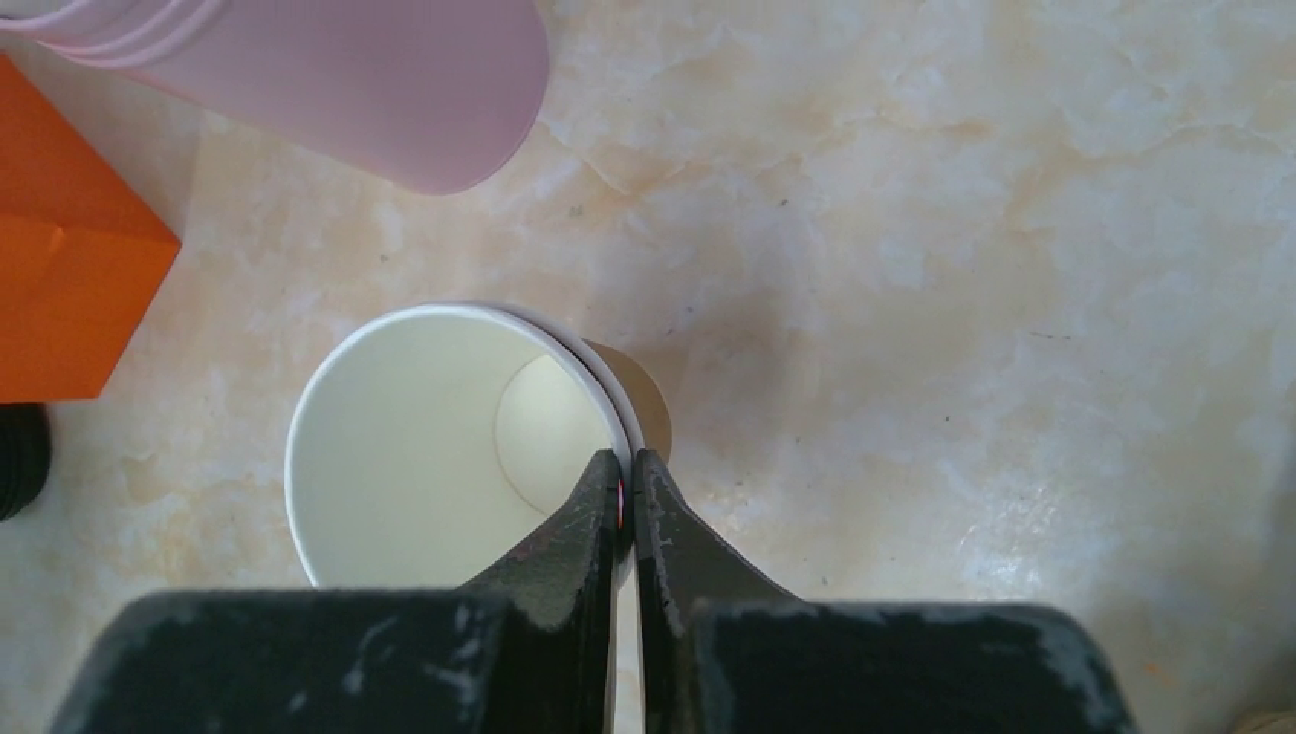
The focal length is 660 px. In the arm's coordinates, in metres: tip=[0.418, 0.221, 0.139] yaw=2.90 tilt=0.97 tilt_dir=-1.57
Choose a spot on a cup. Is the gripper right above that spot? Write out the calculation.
Cup: at (460, 405)
Where the gripper would land: (732, 440)
Error right in the image ≈ -0.061 m
Error up in the image ≈ 0.013 m
Image right, in the arm's axes = (cos(yaw), sin(yaw)) = (cos(2.90), sin(2.90)) = (-0.971, 0.239)
Image up, in the arm's axes = (-sin(yaw), cos(yaw)) = (-0.239, -0.971)
Move = error right × image right + error up × image up = -0.061 × (-0.971, 0.239) + 0.013 × (-0.239, -0.971) = (0.056, -0.027) m
Goal = tip + move = (0.418, 0.221) + (0.056, -0.027) = (0.474, 0.194) m
Distance to move = √(0.056² + (-0.027)²) = 0.062 m
Lined up (within 0.02 m)? 0.062 ≥ 0.02, so no
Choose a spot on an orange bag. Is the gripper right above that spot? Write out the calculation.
Orange bag: at (87, 245)
Where the gripper would land: (732, 440)
Error right in the image ≈ -0.306 m
Error up in the image ≈ 0.091 m
Image right, in the arm's axes = (cos(yaw), sin(yaw)) = (cos(2.90), sin(2.90)) = (-0.971, 0.239)
Image up, in the arm's axes = (-sin(yaw), cos(yaw)) = (-0.239, -0.971)
Move = error right × image right + error up × image up = -0.306 × (-0.971, 0.239) + 0.091 × (-0.239, -0.971) = (0.275, -0.161) m
Goal = tip + move = (0.418, 0.221) + (0.275, -0.161) = (0.693, 0.060) m
Distance to move = √(0.275² + (-0.161)²) = 0.319 m
Lined up (within 0.02 m)? 0.319 ≥ 0.02, so no
